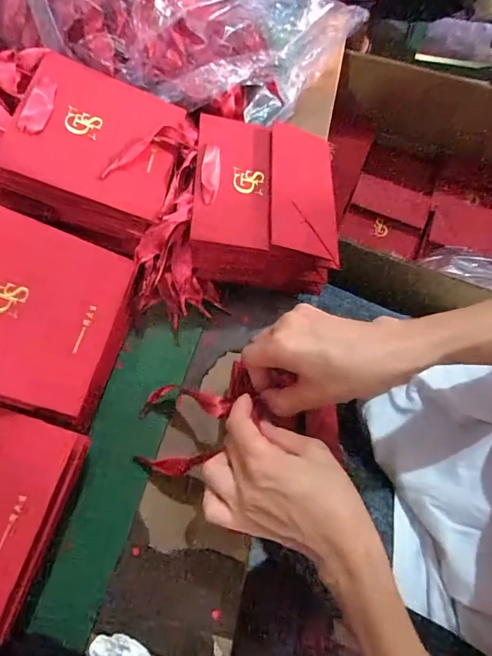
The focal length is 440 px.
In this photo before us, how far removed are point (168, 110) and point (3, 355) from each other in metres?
0.28

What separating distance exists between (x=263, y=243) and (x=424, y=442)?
0.28 meters

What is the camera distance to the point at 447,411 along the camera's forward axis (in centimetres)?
48.3

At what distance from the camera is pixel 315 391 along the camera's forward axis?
339 mm

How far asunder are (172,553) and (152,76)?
1.475ft

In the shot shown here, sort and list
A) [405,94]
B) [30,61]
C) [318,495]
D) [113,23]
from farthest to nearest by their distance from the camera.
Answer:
[405,94], [113,23], [30,61], [318,495]

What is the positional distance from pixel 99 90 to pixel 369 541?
424mm

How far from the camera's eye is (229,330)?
451 millimetres

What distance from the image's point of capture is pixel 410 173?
2.585 feet

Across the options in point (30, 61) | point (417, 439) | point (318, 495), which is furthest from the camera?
point (417, 439)

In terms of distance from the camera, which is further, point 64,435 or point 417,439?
point 417,439

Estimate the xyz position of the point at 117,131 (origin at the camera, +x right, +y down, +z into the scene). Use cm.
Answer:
(-12.0, -18.3, 37.9)

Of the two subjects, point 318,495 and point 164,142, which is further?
point 164,142

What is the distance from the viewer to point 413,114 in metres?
0.73

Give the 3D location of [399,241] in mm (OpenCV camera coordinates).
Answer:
(281, -165, 801)

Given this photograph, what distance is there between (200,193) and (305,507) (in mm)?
265

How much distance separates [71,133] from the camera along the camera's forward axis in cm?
35.8

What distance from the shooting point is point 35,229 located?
1.145ft

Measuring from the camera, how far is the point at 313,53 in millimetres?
470

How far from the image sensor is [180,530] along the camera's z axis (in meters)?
0.41

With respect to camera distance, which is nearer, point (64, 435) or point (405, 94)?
point (64, 435)

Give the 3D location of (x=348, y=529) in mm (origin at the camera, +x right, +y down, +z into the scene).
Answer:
(66, 129, 307)

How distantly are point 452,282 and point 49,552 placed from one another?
52.0 cm
